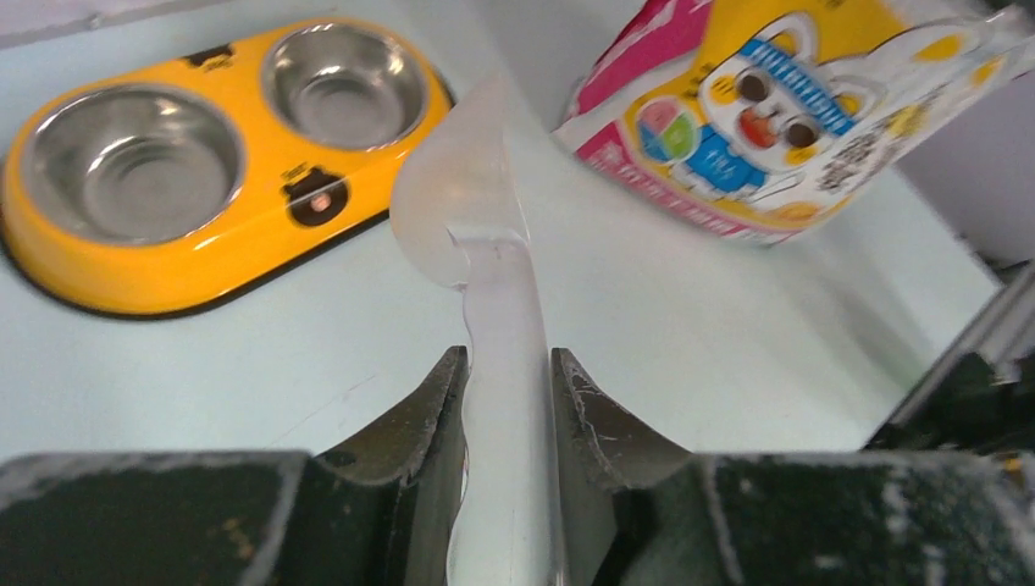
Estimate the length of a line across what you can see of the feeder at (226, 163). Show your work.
Real size ≈ 19.2 cm
Opposite edges: (194, 54), (261, 277)
Size in pixels = √((261 − 194)² + (277 − 54)²) = 233 px
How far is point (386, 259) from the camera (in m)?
0.453
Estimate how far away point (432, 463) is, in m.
0.072
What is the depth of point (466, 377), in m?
0.123
